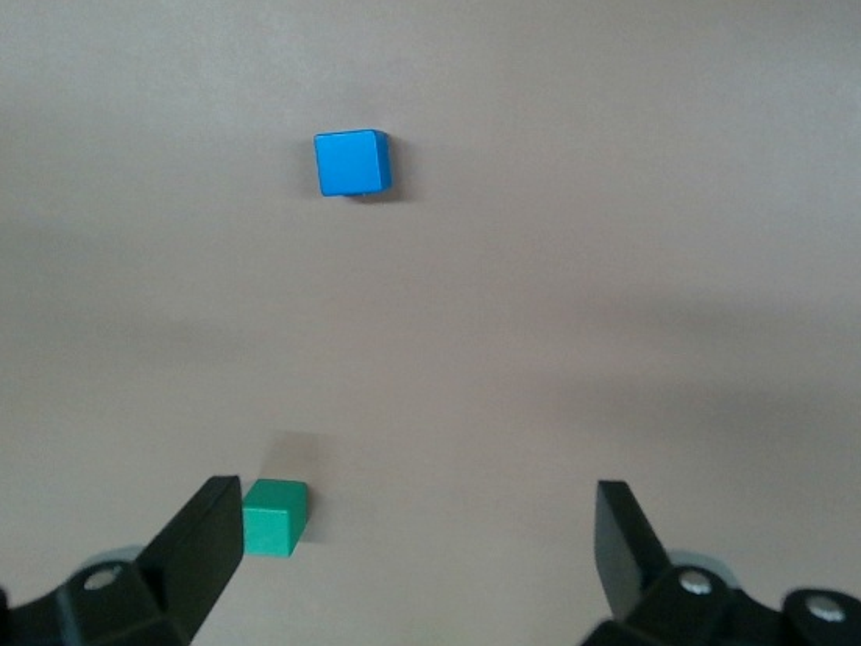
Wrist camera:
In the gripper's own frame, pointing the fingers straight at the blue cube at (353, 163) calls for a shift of 0.074 metres to the left and 0.111 metres up.
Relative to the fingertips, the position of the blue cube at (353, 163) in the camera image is higher.
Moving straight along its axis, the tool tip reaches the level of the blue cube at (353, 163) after 0.327 metres.
